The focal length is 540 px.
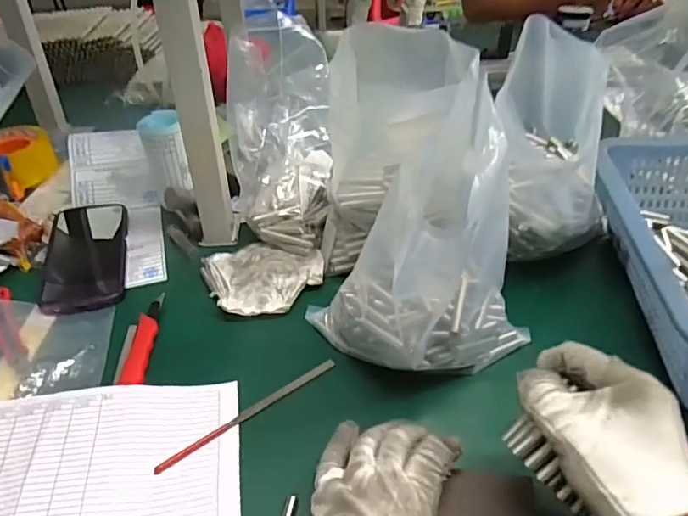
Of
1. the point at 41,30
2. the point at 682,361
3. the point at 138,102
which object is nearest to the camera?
the point at 682,361

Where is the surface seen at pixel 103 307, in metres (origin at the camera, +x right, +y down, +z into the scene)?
(-0.232, 0.048, 0.504)

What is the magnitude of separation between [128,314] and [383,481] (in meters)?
0.306

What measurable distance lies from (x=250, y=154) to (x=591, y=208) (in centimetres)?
35.1

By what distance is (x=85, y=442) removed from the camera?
0.378 m

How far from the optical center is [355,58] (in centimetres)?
46.6

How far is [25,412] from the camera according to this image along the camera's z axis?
15.51 inches

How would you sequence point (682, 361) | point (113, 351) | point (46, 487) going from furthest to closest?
1. point (113, 351)
2. point (682, 361)
3. point (46, 487)

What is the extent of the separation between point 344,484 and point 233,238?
336 mm

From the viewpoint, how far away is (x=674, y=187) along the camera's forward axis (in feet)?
2.136

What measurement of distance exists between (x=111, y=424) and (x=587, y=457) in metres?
0.317

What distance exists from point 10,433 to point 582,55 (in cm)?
54.1

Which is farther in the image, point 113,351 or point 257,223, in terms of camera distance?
point 257,223

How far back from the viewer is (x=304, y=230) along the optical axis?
22.11 inches

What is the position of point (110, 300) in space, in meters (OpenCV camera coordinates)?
(-0.227, 0.041, 0.510)

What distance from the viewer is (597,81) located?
45.5 centimetres

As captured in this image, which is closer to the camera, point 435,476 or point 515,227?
point 435,476

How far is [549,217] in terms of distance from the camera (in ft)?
1.549

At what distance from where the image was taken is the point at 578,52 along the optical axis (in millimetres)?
462

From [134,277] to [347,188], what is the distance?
23.9cm

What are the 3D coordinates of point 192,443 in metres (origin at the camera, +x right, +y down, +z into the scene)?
(-0.111, 0.136, 0.389)

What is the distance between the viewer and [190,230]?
0.599 meters

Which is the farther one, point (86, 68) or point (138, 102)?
point (86, 68)
